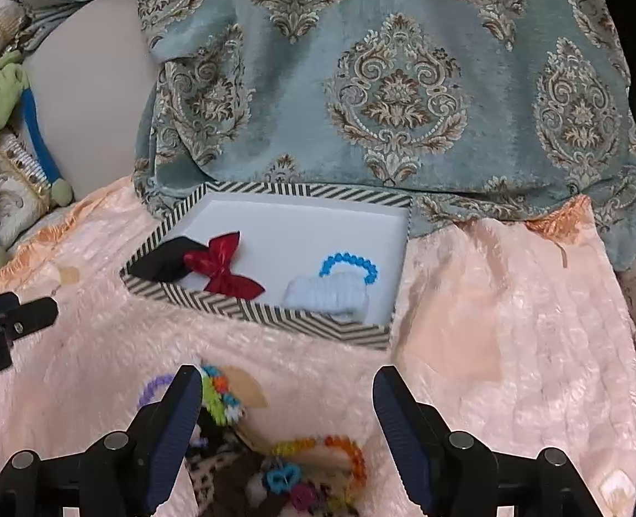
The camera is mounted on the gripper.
What's the depth of the red bow at (x=224, y=265) in this frame? I need it in metres. Digits only.
=> 0.39
What's the depth of the pale blue scrunchie at (x=327, y=301) in this frame? I need it in metres. Digits only.
=> 0.32
What's the depth of the striped box at (x=258, y=317) in this frame? I need it in metres. Digits only.
=> 0.33
What's the depth of the brown leopard scrunchie at (x=233, y=502) in this frame? I need it in metres. Digits only.
=> 0.18
What's the depth of pixel (x=186, y=128) in this frame? I need it in metres. Digits only.
=> 0.51
What's the depth of pixel (x=319, y=515) in this frame? I need it in metres. Digits only.
=> 0.18
What distance is pixel (x=202, y=115) from the camera at? I need it in metres. Digits only.
=> 0.53
Say the depth of pixel (x=241, y=26). I need it in metres. Digits only.
=> 0.47
